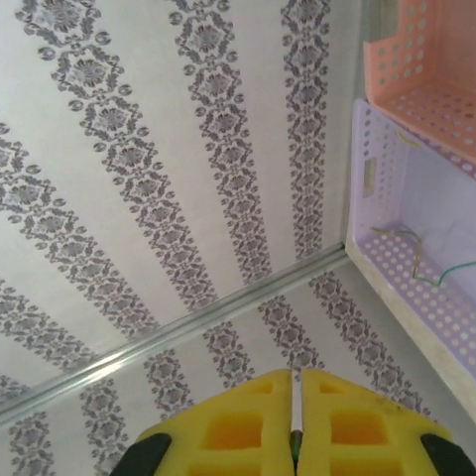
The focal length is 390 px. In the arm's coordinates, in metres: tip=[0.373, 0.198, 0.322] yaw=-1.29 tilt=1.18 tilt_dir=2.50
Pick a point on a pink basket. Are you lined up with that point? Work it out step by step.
Pink basket: at (456, 54)
Spot straight below the gripper: right of the image
Error right in the image: about -0.229 m
Error up in the image: about -0.143 m
Image right, in the arm's axes = (cos(yaw), sin(yaw)) = (cos(-1.29), sin(-1.29)) = (0.277, -0.961)
Image up, in the arm's axes = (-sin(yaw), cos(yaw)) = (0.961, 0.277)
Move = error right * image right + error up * image up = -0.229 * (0.277, -0.961) + (-0.143) * (0.961, 0.277) = (-0.201, 0.180) m
New position = tip + move = (0.373, 0.198) + (-0.201, 0.180) = (0.172, 0.378) m
Length of the move = sqrt((-0.201)^2 + 0.180^2) = 0.270 m
Lined up (within 0.02 m)? 0.270 >= 0.02, so no
